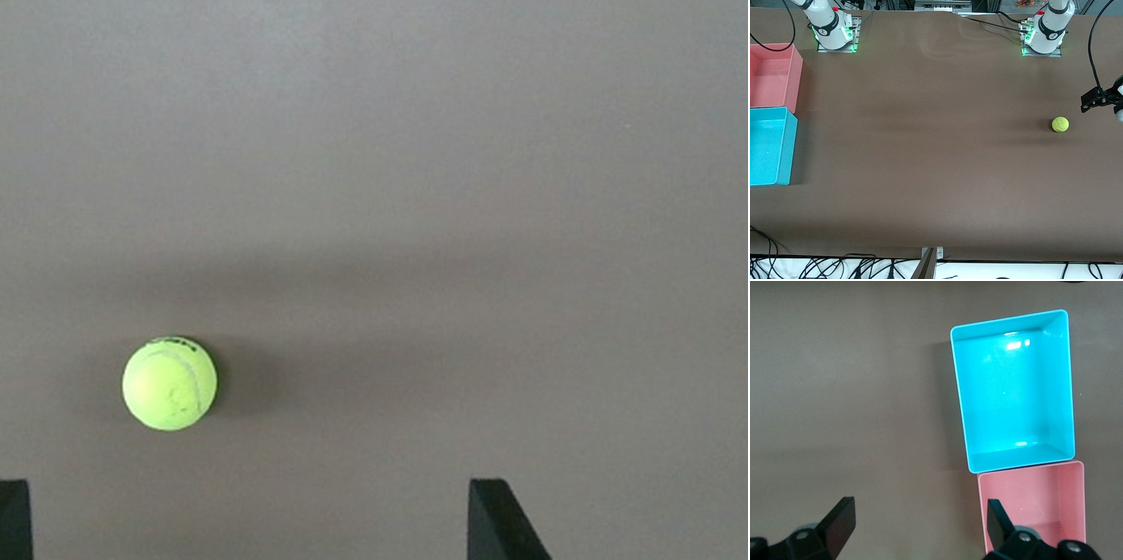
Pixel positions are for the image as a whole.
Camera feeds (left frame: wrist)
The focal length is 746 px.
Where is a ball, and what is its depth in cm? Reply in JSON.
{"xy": [168, 382], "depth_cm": 50.0}
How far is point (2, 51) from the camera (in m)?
0.529
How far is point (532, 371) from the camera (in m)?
0.572
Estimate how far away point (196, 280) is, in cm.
55.8
